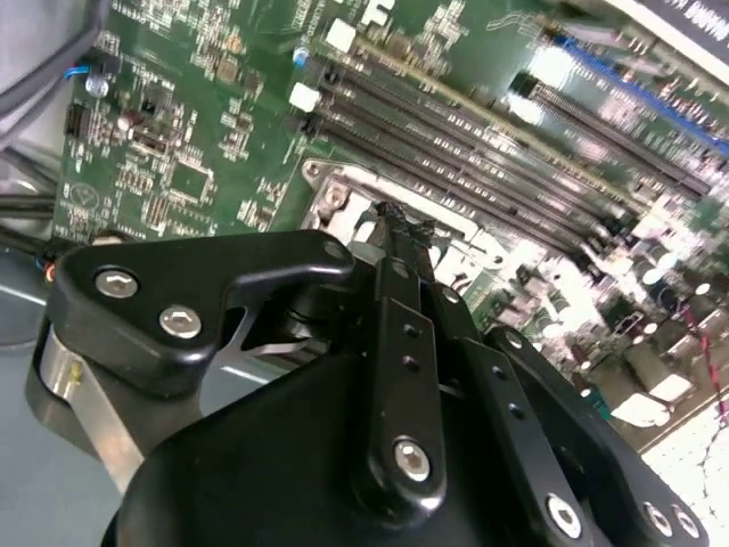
i need the depth for the point at (516, 96)
Use metres. Digits only.

0.172

Let me check the distance from the point at (522, 90) to the point at (601, 97). Use metres. Digits only.

0.032

How long would a straight line from the point at (516, 96) to the point at (332, 424) be (metres)? Digits only.

0.149

